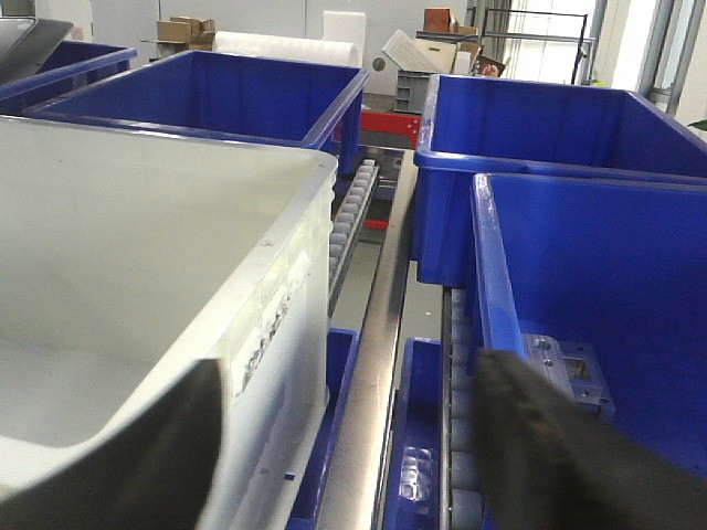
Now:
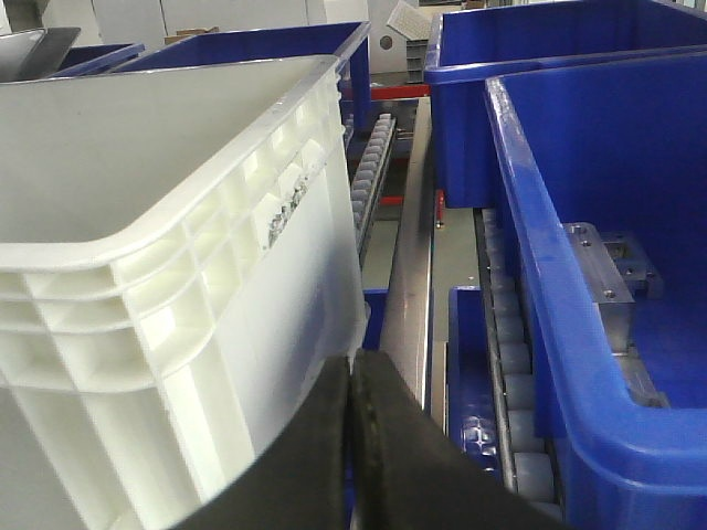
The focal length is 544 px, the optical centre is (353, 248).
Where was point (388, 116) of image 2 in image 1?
[372, 163]
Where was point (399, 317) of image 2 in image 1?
[357, 411]
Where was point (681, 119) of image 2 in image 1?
[652, 245]
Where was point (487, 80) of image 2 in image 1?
[475, 176]
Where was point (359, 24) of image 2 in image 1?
[357, 72]
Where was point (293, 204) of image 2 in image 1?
[272, 333]
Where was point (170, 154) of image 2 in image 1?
[150, 218]
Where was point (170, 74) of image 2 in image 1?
[164, 143]
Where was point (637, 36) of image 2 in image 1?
[621, 132]
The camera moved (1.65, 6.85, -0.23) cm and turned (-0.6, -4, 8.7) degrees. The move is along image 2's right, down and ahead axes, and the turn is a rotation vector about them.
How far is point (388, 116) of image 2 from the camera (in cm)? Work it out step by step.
In image 1: (372, 163)
Lens distortion: small
Without the rotation = (372, 163) rotated by (0.6, 4, -8.7) degrees = (396, 152)
Shift in y = 152 − 116 = 36 px
Pixels from centre = 152 − 248 = -96 px
Depth = (focal length × move down − pixels from centre × move ahead) ÷ shift = (544 × 6.85 − (-96) × (-0.23)) ÷ 36 = (3726.4 − 22.08) ÷ 36 = 3704.32 ÷ 36 = 102.9 cm
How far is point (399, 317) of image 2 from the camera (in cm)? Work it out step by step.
In image 1: (357, 411)
Lens distortion: small
Without the rotation = (357, 411) rotated by (0.6, 4, -8.7) degrees = (419, 400)
Shift in y = 400 − 317 = 83 px
Pixels from centre = 400 − 248 = 152 px
Depth = (focal length × move down − pixels from centre × move ahead) ÷ shift = (544 × 6.85 − 152 × (-0.23)) ÷ 83 = (3726.4 − (-34.96)) ÷ 83 = 3761.36 ÷ 83 = 45.3 cm
